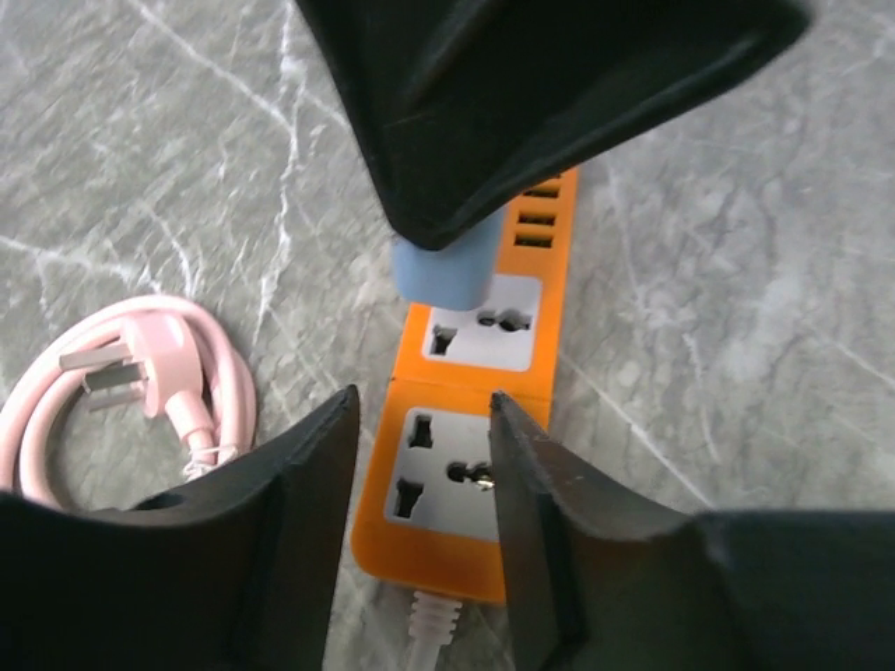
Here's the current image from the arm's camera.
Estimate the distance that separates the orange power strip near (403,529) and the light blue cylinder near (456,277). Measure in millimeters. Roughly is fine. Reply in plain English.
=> About 69 mm.
